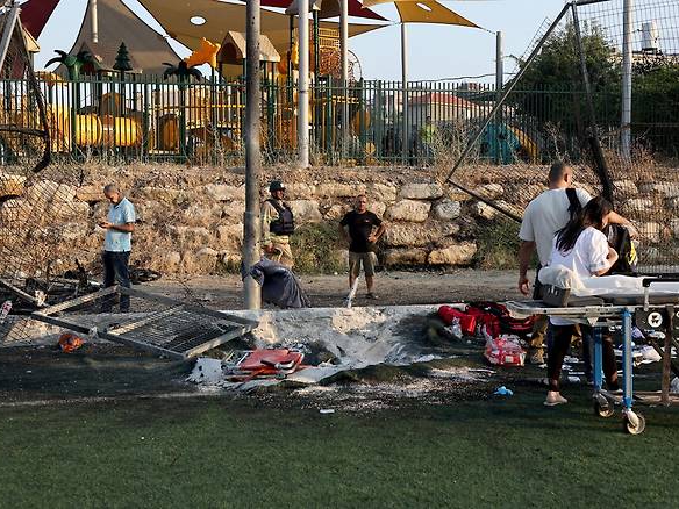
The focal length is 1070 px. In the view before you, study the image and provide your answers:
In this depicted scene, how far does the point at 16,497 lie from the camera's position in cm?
547

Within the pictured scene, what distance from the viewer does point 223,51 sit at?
66.4 ft

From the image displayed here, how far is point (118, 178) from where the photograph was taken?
15972 mm

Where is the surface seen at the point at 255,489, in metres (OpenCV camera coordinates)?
(-0.44, 1.24, 5.61)

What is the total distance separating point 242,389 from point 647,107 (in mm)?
12785

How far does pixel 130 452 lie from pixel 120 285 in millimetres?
5320

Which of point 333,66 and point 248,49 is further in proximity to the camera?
point 333,66

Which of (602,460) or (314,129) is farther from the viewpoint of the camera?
(314,129)

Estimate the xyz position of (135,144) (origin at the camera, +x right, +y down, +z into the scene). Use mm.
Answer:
(-3293, -1773, 17206)

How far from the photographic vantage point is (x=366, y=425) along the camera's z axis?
6.99 metres

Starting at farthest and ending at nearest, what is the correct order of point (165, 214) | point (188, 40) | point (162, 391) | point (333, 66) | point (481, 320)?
point (188, 40)
point (333, 66)
point (165, 214)
point (481, 320)
point (162, 391)

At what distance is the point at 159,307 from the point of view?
38.7ft

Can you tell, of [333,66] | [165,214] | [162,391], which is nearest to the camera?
[162,391]

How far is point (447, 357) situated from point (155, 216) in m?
7.50

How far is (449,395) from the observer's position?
7.91 metres

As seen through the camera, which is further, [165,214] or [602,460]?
[165,214]

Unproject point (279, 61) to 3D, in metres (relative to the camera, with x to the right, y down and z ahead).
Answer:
(-1.14, -3.68, 20.27)

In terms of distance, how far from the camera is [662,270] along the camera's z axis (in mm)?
14484

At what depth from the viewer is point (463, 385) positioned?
27.2 ft

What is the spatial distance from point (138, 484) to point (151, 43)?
68.4 ft

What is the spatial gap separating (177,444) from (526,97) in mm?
13535

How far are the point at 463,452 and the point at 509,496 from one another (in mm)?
839

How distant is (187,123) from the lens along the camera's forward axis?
1760cm
